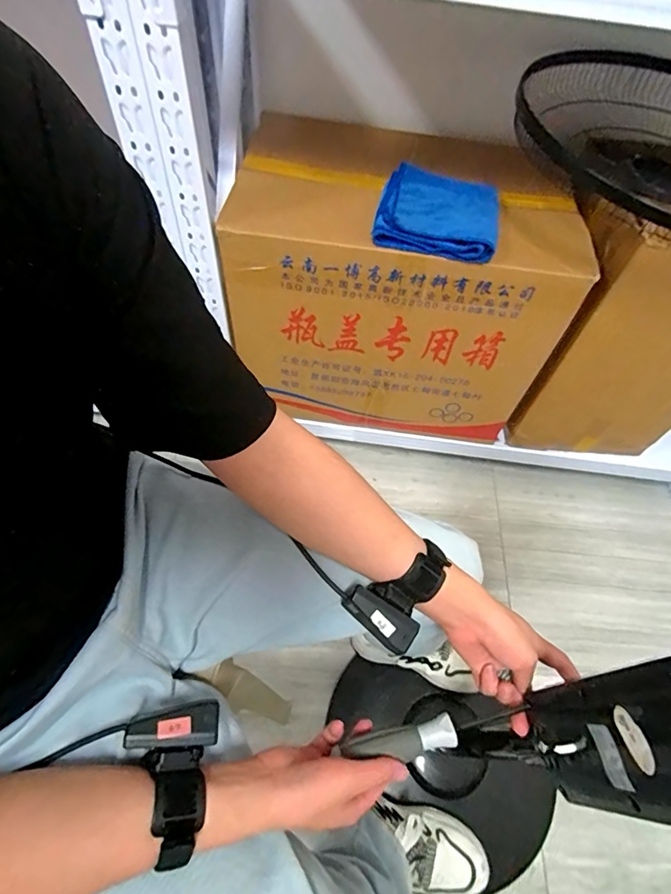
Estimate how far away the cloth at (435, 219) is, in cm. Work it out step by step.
Endpoints: (377, 205), (498, 230)
Real span ≈ 19.2 cm
Span in pixels = √((498 - 377)² + (230 - 205)²) = 124 px
Focal length ≈ 460 px
Depth = focal length · real span / span in pixels = 460 · 19.2 / 124 = 71.2 cm
